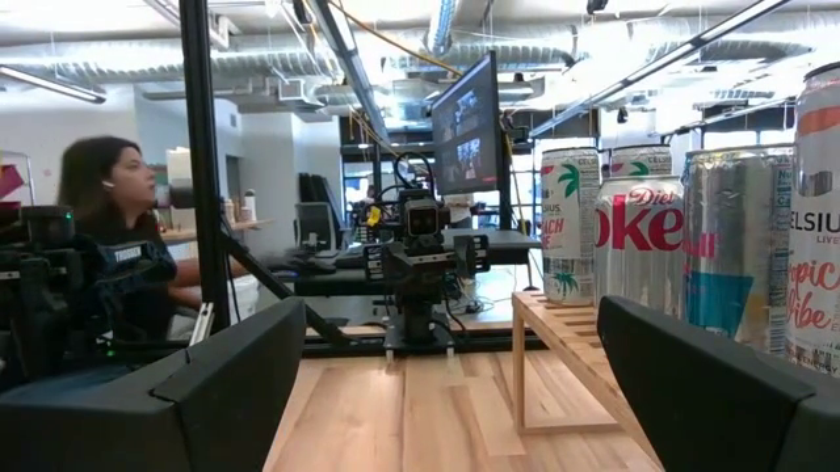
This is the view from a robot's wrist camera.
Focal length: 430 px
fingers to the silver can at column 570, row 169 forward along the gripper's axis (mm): 316
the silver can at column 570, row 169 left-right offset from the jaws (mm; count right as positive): +138
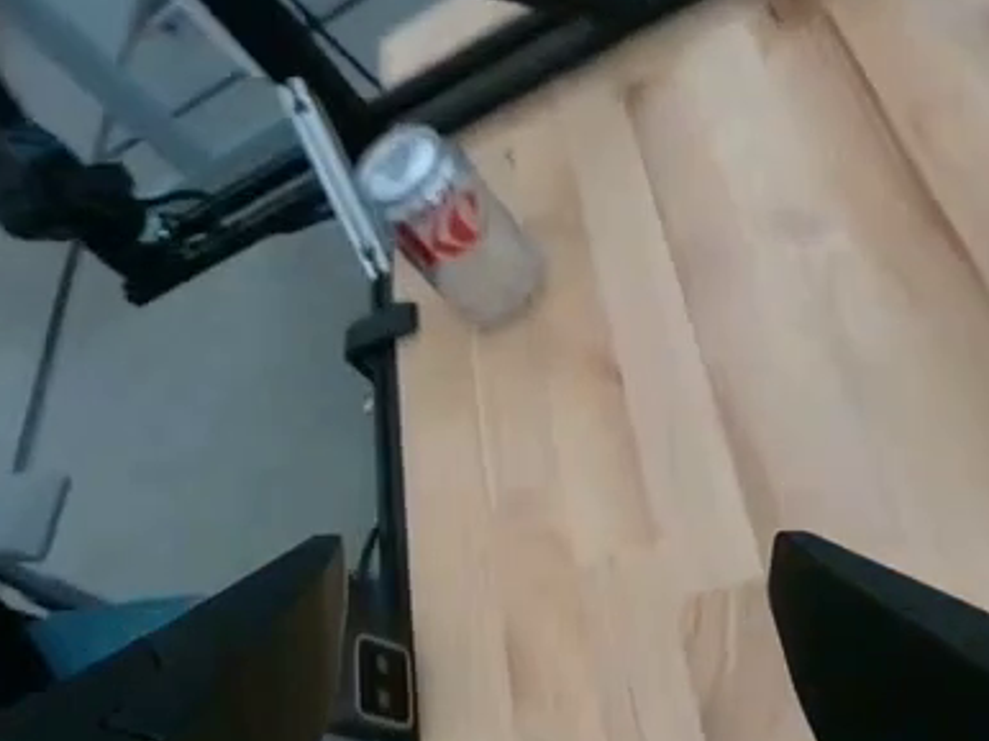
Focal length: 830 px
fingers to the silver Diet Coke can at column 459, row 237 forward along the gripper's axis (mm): 387
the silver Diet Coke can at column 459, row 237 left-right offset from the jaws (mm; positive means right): -29
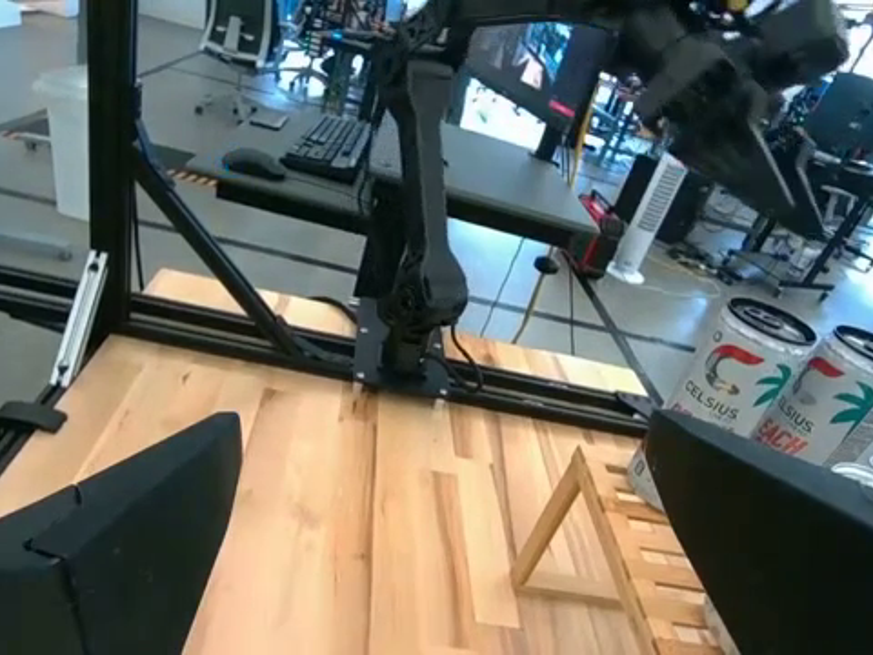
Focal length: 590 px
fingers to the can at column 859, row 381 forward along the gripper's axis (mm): 232
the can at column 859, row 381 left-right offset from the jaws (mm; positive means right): +275
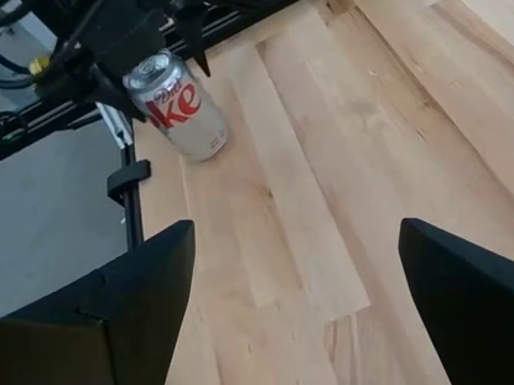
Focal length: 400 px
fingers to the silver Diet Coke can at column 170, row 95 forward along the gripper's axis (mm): 288
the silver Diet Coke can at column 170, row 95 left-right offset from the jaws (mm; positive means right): -101
